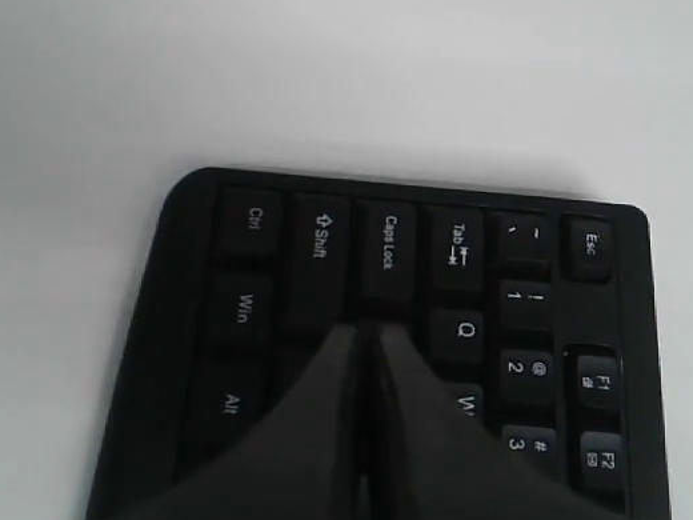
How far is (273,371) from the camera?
17.1cm

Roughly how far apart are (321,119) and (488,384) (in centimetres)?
9.7

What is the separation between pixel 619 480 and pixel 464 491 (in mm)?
124

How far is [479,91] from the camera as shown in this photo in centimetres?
22.0

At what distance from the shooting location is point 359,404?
0.097 m

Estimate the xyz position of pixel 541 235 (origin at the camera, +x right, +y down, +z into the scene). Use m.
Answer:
(0.055, -0.007, 0.184)

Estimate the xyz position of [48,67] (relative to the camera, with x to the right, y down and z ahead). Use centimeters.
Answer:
(-9.2, -6.0, 20.4)

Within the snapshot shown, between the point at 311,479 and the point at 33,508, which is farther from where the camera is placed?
the point at 33,508

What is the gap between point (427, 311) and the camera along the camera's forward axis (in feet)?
0.582

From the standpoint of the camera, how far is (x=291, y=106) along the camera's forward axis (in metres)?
0.210

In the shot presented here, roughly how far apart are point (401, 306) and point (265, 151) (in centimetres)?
6.8

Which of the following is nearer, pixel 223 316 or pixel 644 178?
pixel 223 316

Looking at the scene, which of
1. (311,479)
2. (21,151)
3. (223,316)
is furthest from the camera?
(21,151)

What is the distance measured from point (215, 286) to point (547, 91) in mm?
132

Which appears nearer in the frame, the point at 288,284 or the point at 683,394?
the point at 288,284

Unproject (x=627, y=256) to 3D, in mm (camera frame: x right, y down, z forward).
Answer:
(81, -1, 189)

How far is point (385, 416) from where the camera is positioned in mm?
87

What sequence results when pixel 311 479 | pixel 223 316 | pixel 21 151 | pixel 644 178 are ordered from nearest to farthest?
pixel 311 479 → pixel 223 316 → pixel 21 151 → pixel 644 178

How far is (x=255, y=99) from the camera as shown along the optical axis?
21.0cm

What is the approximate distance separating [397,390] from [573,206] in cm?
12.2

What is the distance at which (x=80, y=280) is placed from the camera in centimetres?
18.9

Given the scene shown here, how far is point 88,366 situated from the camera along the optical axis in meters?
0.183

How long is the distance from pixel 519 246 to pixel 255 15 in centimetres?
11.6
